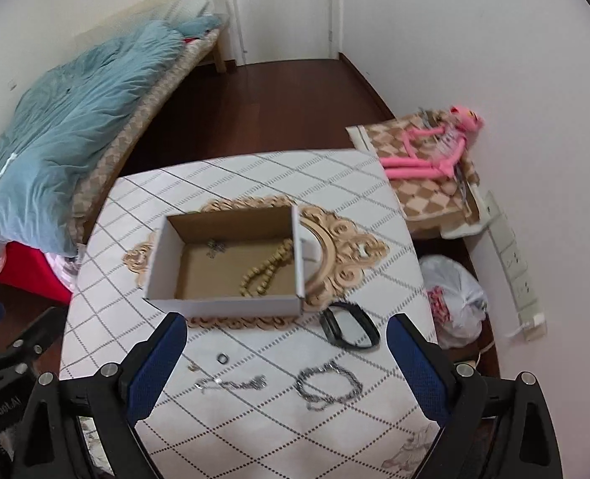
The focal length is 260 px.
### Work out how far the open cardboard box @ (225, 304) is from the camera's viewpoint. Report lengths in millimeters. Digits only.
257

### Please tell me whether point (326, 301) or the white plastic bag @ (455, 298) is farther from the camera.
white plastic bag @ (455, 298)

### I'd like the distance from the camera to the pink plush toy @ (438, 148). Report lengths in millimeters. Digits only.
693

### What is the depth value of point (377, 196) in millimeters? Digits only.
407

